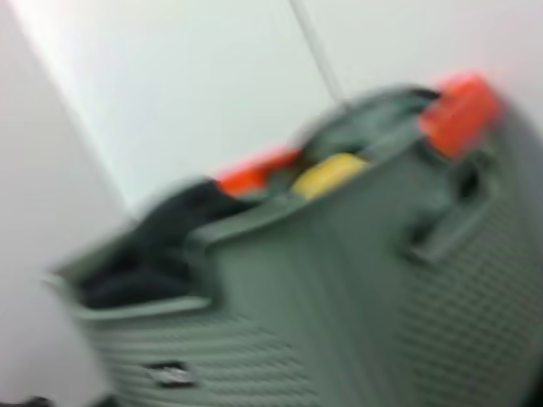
**Question:** Depth estimate for the box at pixel (336, 316), please. In centimetres, please.
**Answer:** 32.7

**Question:** Depth to the white wall at pixel (182, 59), please. In centimetres, please.
**Answer:** 65.5

**Question:** depth check: point (417, 347) vs point (141, 105), which is farther
**Answer:** point (141, 105)

**Question:** Can you estimate how far the box at pixel (336, 316) is from the white wall at pixel (182, 59)? In centimetres, please.
**Answer:** 41.0

**Question:** Tell me whether point (481, 234) is closer to the camera than point (337, 343).
**Answer:** no

**Question:** Estimate the real-world distance between point (337, 343) and point (448, 94). In centimetres, please.
**Answer:** 20.0

**Question:** Who is nearer to the camera, point (374, 307) or point (448, 94)?
**Answer:** point (374, 307)

